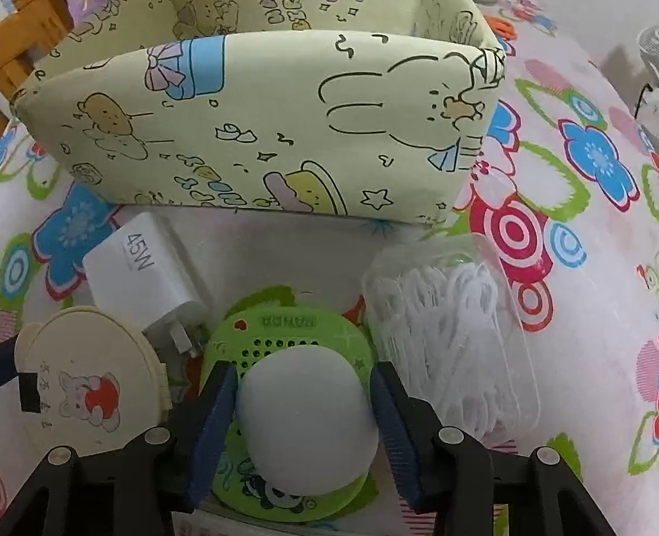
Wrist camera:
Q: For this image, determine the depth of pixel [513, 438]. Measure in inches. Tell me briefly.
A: Maybe 4.9 inches.
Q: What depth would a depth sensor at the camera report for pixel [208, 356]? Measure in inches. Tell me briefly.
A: It's roughly 5.3 inches from the lens.
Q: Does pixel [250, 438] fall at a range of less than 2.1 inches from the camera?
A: No
